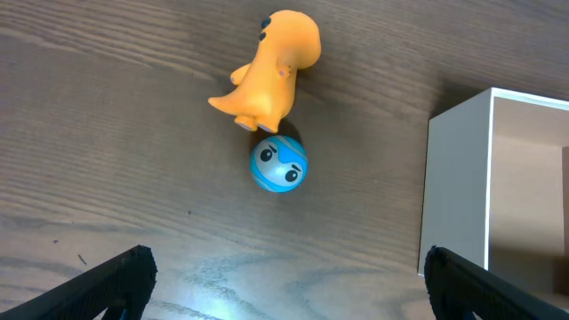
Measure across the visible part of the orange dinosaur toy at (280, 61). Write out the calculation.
Physical size ~ 13.5 cm
Opposite edges: (237, 123), (310, 18)
Apparent size = sqrt((310 - 237)**2 + (123 - 18)**2) = 128 px
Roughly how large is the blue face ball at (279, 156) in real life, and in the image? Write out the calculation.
Physical size ~ 5.5 cm
Opposite edges: (279, 136), (279, 192)
Apparent size = 192 - 136 = 56 px
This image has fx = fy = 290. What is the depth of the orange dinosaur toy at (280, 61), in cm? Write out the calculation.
Distance from the camera = focal length * physical size / apparent size = 290 * 13.5 / 128 = 30.6 cm
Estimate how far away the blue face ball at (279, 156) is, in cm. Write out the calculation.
Distance from the camera = focal length * physical size / apparent size = 290 * 5.5 / 56 = 28.5 cm
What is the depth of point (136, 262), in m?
0.087
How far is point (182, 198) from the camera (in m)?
0.316
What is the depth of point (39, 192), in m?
0.304
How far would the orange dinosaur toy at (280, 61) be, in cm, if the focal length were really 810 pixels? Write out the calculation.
Distance from the camera = focal length * physical size / apparent size = 810 * 13.5 / 128 = 85.4 cm
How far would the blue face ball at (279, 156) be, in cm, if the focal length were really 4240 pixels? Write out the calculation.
Distance from the camera = focal length * physical size / apparent size = 4240 * 5.5 / 56 = 416.4 cm
